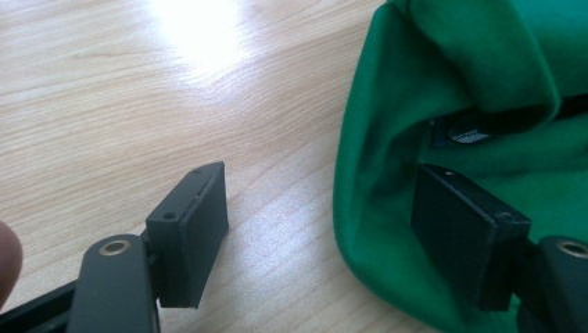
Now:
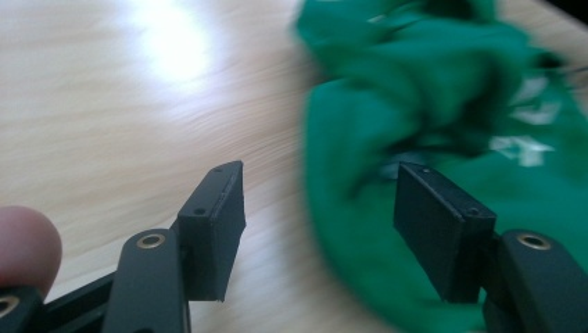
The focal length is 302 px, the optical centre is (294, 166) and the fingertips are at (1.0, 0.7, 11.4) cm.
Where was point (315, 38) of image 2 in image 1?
out of view
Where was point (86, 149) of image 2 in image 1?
[100, 125]
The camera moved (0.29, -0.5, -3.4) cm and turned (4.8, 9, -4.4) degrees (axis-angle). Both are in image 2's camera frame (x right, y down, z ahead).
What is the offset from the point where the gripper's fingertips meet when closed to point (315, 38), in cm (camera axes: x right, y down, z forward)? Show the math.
In image 1: out of view, so can't triangulate
Depth ~ 20.0 cm
Right of the camera = (x - centre x) * depth / focal length = (315 - 294) * 20.0 / 302 = 1.4 cm
Down from the camera = (y - centre y) * depth / focal length = (38 - 166) * 20.0 / 302 = -8.5 cm
Offset = (right, down, depth) - fingertips = (1.4, -8.5, 20.0) - (1.0, 0.7, 11.4) = (0.4, -9.2, 8.6) cm
Between the fingers? no
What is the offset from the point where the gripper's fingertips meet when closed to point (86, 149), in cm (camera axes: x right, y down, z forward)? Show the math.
In image 1: (100, 125)
Lens distortion: small
Corrected for the turn = (100, 125) rotated by (-4.8, -9, 4.4) degrees = (31, 129)
Disparity in x = 31 - 86 = -55 px
Pixels from centre = 31 - 294 = -263 px
Depth = (focal length * move right - pixels from centre * move ahead) / disparity = (302 * 0.29 - (-263) * (-3.4)) / (-55) = (87.58 - 894.2) / (-55) = -806.62 / (-55) = 14.7 cm
Right of the camera = (x - centre x) * depth / focal length = (86 - 294) * 14.7 / 302 = -10.1 cm
Down from the camera = (y - centre y) * depth / focal length = (149 - 166) * 14.7 / 302 = -0.8 cm
Offset = (right, down, depth) - fingertips = (-10.1, -0.8, 14.7) - (1.0, 0.7, 11.4) = (-11.1, -1.5, 3.3) cm
Between the fingers? no
